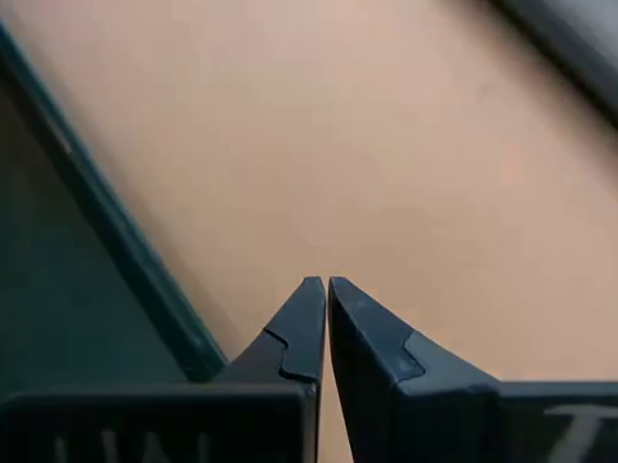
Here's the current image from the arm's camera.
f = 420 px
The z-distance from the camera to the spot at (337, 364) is 93 mm.
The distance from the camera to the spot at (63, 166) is 207 mm.
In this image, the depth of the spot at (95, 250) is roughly 199 mm.
